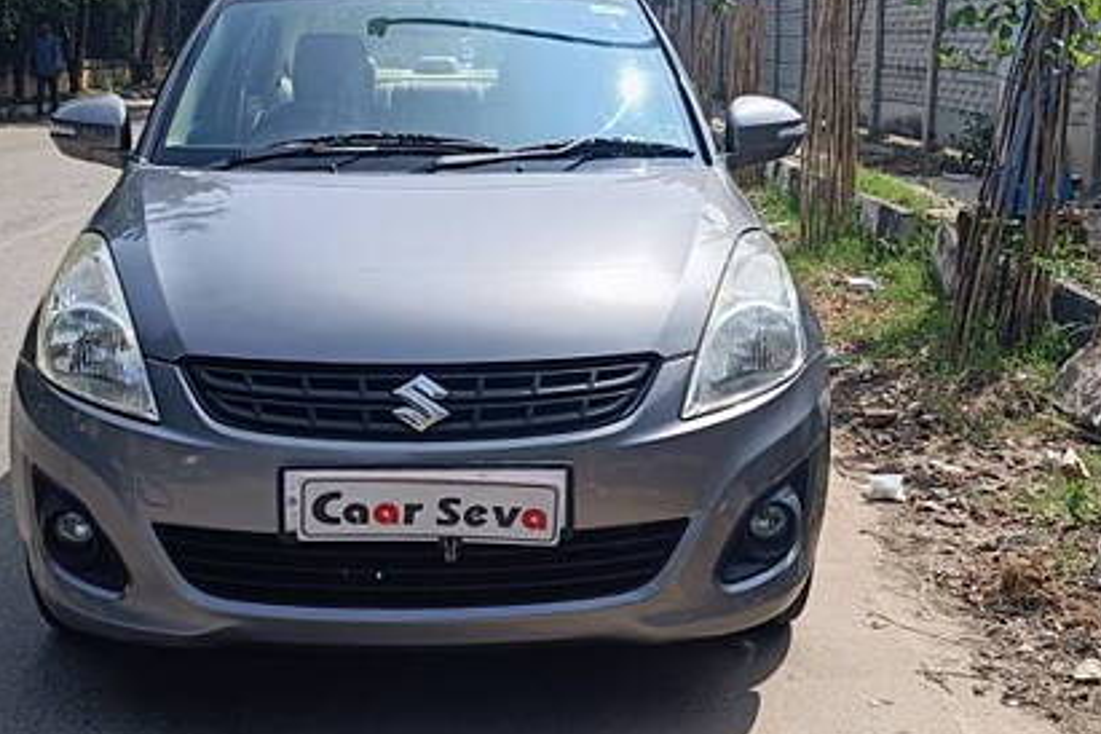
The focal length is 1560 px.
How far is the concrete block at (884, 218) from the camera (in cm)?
948.8
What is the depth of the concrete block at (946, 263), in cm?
739.8
